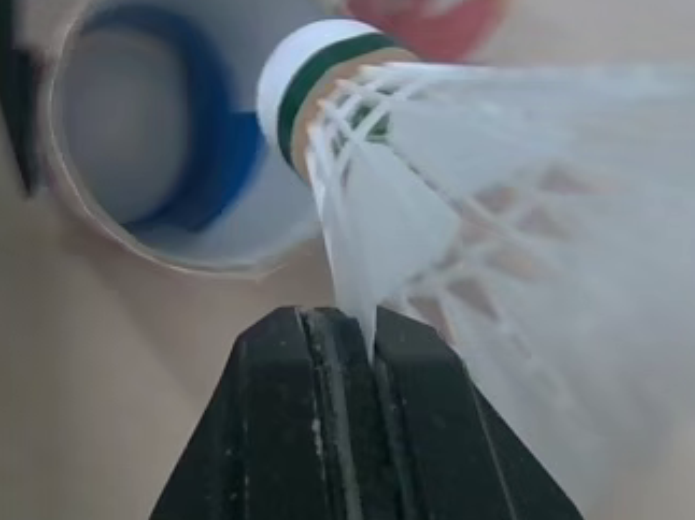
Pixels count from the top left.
So is the point at [332, 420] further from the camera than 100 mm, would you say? Reply YES or NO.

NO

How much further from the lens than the point at [347, 514] is the point at [37, 301] (mm)? No need to be exact. Use a full sentence.

The point at [37, 301] sits deeper in the scene than the point at [347, 514], by 201 mm.

So which is further, the point at [276, 340] or the point at [424, 69]? Use a full sentence.

Of the point at [276, 340] and the point at [424, 69], the one sitting further away is the point at [424, 69].

Could you estimate how far the point at [457, 426] is from the camera (mm)? No need to be exact. Use a full sentence.

The distance between the lens and the point at [457, 426] is 69 mm.

Compute the norm of the vector from the point at [332, 420] to the point at [457, 426]. (in mm) No need to be exact. Use a full sentence.

The segment joining the point at [332, 420] and the point at [457, 426] has a length of 10 mm.

The point at [513, 512] is how far from the point at [347, 514] (mm)? No need to be exact. Use a full sentence.

The straight-line distance between the point at [347, 514] and the point at [513, 512] is 12 mm.

Find the distance between the point at [513, 512] and the camera. (in mm) No need to be exact. Use a full sentence.

Along the camera's viewing axis, the point at [513, 512] is 63 mm out.

